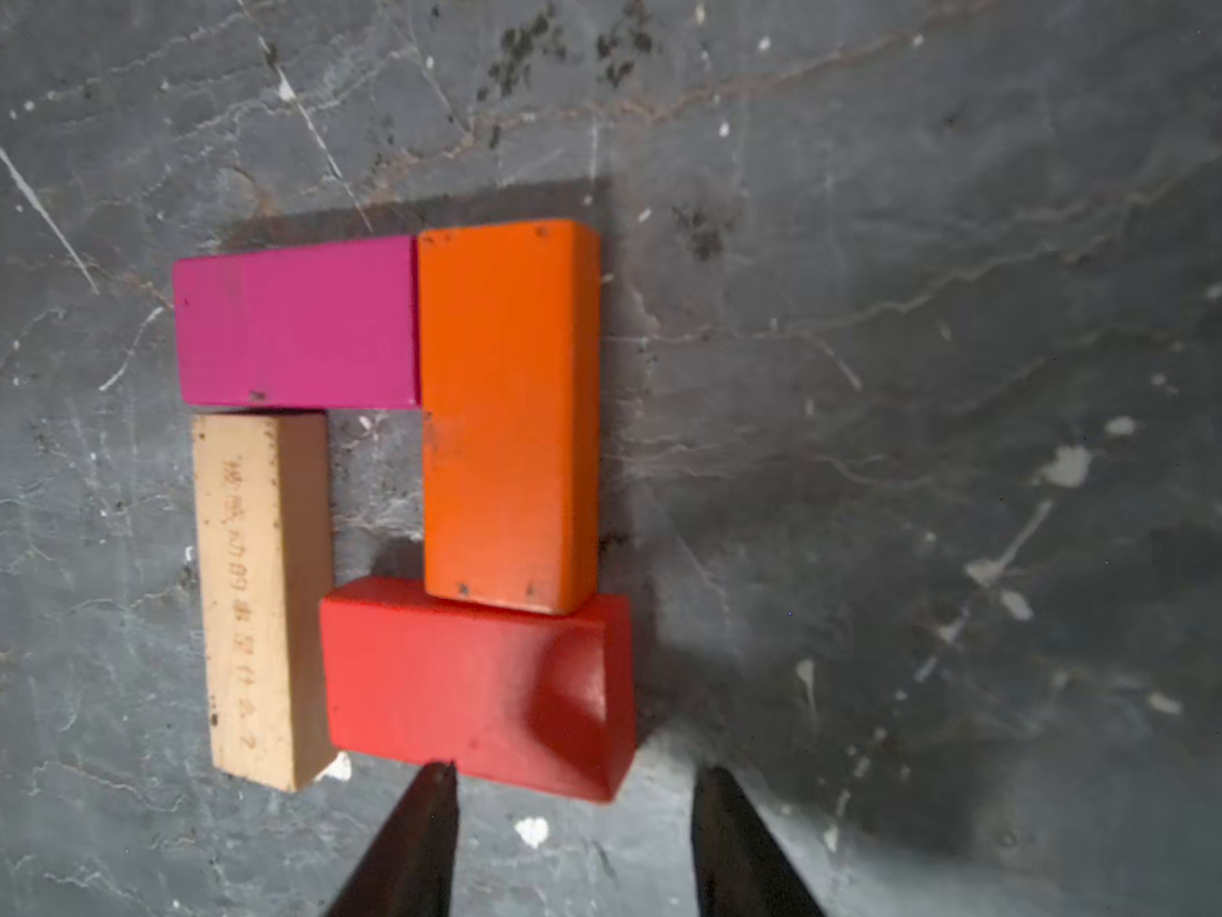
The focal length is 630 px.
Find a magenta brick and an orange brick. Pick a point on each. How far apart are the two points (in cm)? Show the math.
Magenta brick: at (295, 323), depth ≈ 11.9 cm
Orange brick: at (506, 280), depth ≈ 10.2 cm
Offset in the image plane ≈ 4.2 cm
Depth offset = 11.9 - 10.2 = 1.7 cm
Distance = sqrt(offset in the image plane^2 + depth offset^2) = sqrt(4.2^2 + 1.7^2) = 4.5 cm
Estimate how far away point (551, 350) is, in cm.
10.0
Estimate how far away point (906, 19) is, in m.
0.090
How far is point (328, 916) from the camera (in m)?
0.065
